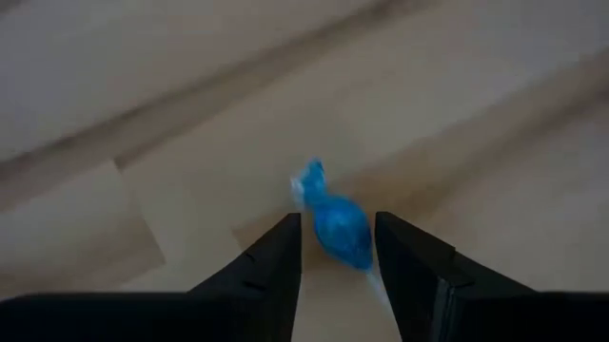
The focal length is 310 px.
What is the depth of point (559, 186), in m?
0.117
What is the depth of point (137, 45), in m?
0.114
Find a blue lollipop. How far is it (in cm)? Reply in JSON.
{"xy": [340, 230], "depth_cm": 10.2}
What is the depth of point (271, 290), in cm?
6.1
